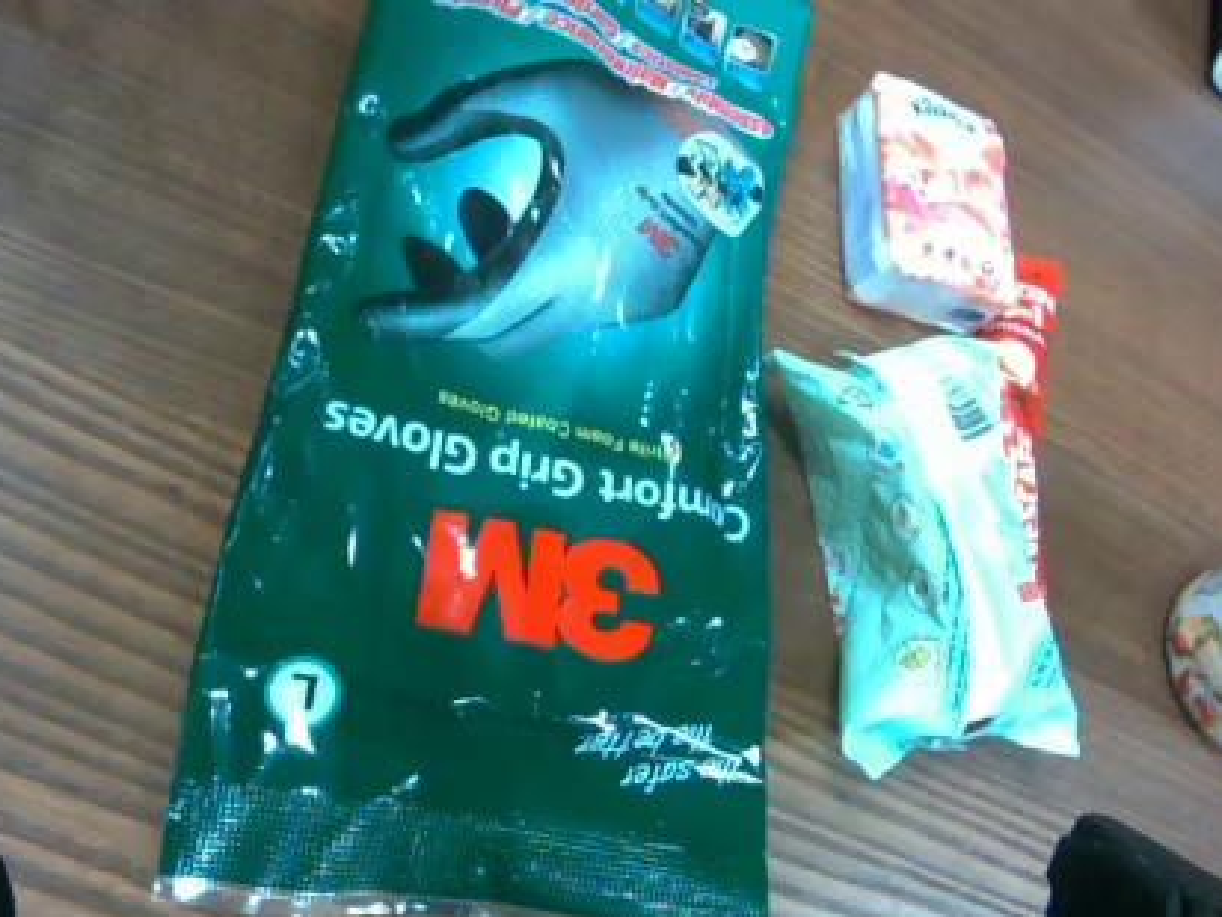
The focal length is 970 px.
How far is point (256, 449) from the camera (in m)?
0.219
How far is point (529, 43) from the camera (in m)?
0.264
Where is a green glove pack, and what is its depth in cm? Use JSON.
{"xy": [473, 731], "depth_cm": 21.7}
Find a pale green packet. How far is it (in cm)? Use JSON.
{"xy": [953, 663], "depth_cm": 24.4}
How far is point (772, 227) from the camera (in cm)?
29.0
